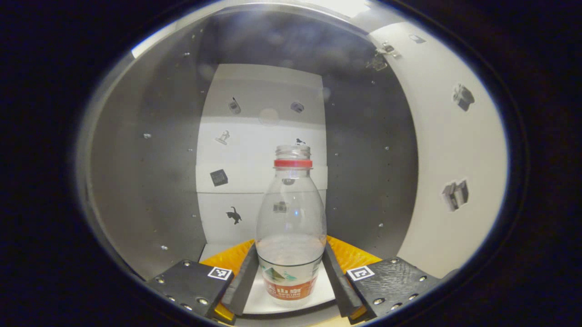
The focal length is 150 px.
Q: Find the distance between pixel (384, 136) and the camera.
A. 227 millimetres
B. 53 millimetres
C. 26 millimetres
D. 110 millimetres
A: A. 227 millimetres
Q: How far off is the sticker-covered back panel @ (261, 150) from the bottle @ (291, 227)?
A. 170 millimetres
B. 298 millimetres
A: B. 298 millimetres
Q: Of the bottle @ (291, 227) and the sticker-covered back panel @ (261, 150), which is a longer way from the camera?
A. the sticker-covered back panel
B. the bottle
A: A. the sticker-covered back panel
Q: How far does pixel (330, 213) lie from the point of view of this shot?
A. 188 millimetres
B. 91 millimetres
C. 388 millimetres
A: C. 388 millimetres
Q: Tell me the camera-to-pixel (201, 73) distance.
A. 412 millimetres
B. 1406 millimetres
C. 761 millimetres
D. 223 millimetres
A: D. 223 millimetres
